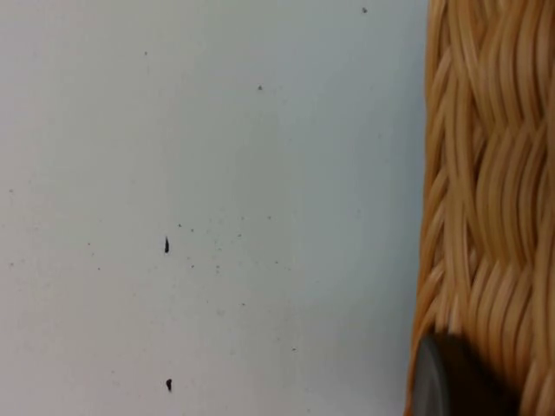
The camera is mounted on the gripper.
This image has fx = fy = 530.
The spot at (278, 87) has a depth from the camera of 219 mm.
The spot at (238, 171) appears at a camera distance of 212 mm.
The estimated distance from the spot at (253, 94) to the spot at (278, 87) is 12 mm.
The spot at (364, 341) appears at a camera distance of 251 mm.
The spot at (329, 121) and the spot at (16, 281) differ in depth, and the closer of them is the spot at (16, 281).
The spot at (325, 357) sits 239 mm from the camera.
